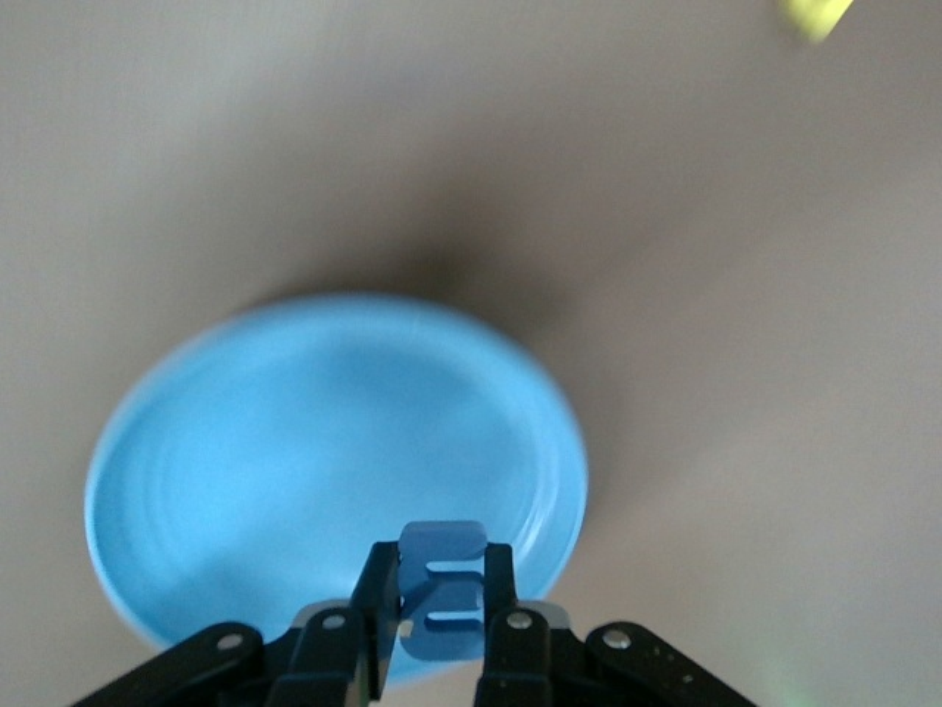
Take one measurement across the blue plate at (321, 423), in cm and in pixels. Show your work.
Actual span ~ 18.5 cm
Edges: (86, 500), (576, 423)
Span in pixels = sqrt((576 - 86)**2 + (500 - 423)**2) = 496 px
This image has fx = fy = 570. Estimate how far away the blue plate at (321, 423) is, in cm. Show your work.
Distance = focal length * actual span / span in pixels = 570 * 18.5 / 496 = 21.3 cm
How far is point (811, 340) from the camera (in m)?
0.27
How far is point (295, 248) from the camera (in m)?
0.20
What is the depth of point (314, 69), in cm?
18.2
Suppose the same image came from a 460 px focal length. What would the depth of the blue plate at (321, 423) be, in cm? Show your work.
Distance = focal length * actual span / span in pixels = 460 * 18.5 / 496 = 17.2 cm
